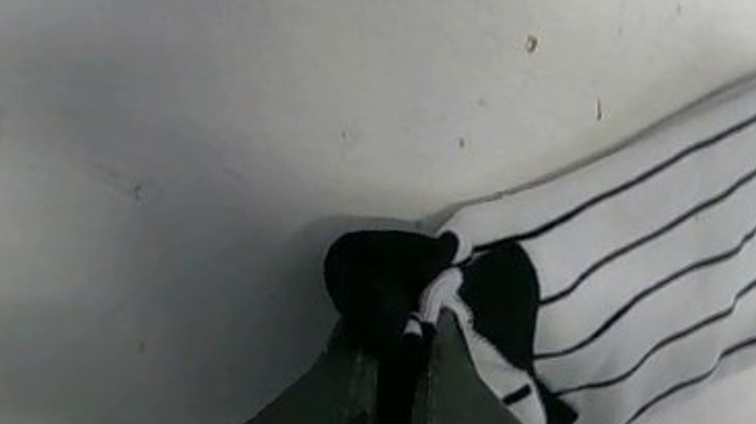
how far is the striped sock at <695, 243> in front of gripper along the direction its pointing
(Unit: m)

Approx. 0.044m.

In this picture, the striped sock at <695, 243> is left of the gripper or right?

Should be right.

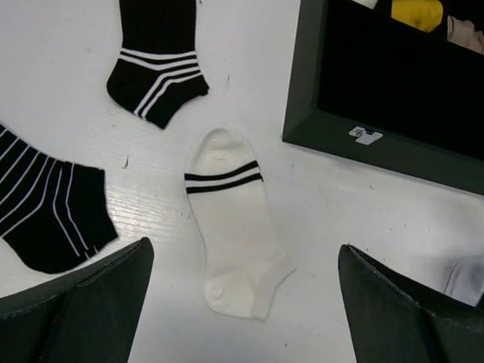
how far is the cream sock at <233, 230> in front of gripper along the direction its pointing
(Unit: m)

Approx. 0.123m.

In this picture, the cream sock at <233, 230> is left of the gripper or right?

Should be left.

